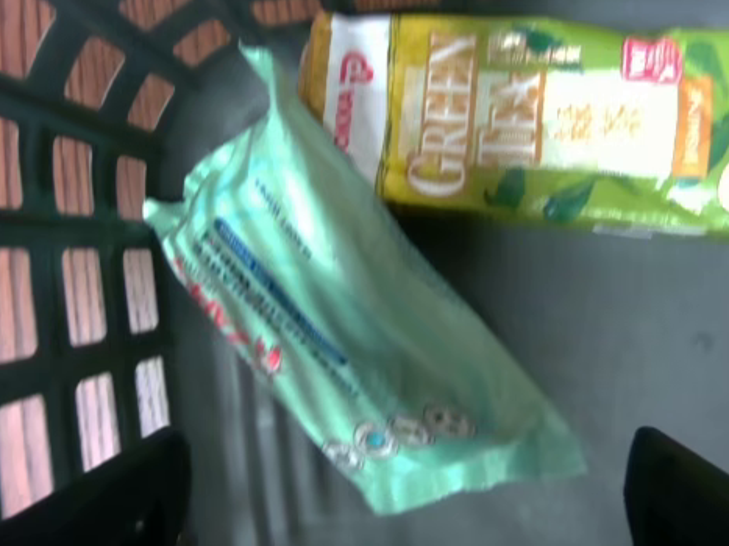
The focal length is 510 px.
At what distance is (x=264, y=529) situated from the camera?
18.7 centimetres

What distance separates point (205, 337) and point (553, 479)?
0.430 feet

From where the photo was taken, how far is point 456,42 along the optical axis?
0.445 feet

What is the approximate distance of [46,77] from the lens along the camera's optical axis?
128mm

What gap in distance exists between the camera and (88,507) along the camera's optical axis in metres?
0.067

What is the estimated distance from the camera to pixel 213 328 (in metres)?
0.184

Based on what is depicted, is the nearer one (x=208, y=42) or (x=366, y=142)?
(x=366, y=142)

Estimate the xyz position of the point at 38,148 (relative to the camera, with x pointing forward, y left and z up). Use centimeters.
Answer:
(13.0, 8.0, 3.1)

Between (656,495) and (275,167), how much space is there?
9.9cm

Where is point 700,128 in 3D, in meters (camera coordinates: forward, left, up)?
(0.122, -0.085, 0.037)

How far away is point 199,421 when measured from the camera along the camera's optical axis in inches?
7.13

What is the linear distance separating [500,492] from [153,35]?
0.180m

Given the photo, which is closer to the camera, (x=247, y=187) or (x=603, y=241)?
(x=247, y=187)

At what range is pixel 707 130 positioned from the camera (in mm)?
122

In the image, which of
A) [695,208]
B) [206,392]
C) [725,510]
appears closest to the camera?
[725,510]

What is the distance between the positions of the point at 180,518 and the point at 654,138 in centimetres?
13.7

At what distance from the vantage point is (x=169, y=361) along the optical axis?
0.173 metres

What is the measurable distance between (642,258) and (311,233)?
0.113 metres

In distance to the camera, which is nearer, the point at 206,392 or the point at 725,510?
the point at 725,510

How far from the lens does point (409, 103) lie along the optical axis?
0.136m

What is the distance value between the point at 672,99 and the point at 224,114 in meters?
0.140

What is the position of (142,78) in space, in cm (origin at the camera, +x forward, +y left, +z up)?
(15.4, 6.5, 5.7)

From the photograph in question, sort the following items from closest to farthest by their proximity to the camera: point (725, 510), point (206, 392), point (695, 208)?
point (725, 510)
point (695, 208)
point (206, 392)
